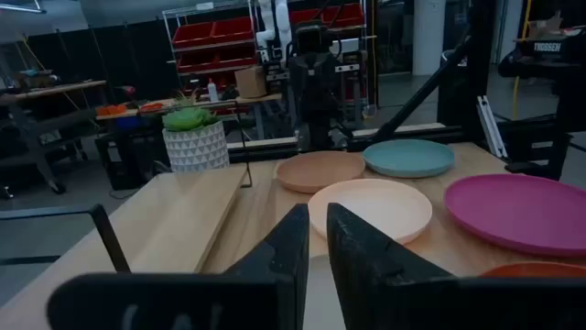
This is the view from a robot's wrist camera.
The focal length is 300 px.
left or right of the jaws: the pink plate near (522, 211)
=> right
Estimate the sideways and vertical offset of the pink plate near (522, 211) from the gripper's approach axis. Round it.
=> right: 32 cm, down: 15 cm
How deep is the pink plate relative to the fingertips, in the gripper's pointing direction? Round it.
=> about 28 cm
